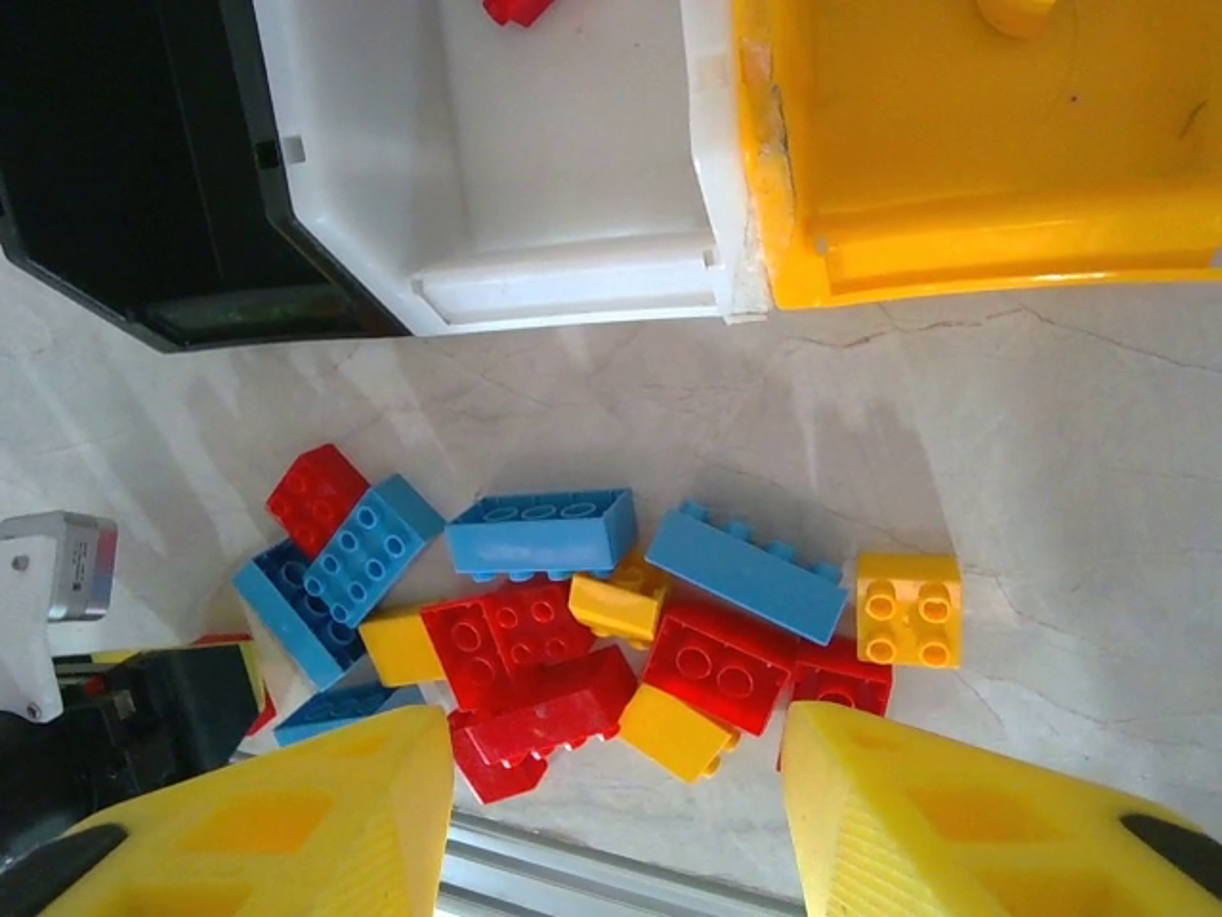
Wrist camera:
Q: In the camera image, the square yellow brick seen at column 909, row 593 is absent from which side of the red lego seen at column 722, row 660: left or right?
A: Left.
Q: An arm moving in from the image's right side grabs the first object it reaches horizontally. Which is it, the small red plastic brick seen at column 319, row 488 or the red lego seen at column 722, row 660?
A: The red lego.
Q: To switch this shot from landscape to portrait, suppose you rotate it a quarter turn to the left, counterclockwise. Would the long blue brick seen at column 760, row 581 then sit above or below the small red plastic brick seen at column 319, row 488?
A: Above.
